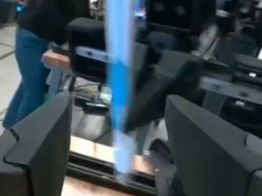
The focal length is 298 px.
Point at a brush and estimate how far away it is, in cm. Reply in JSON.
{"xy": [117, 50], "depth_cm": 16.9}
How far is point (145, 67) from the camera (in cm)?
24.7
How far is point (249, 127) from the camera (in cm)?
24.2
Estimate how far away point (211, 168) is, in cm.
7.3
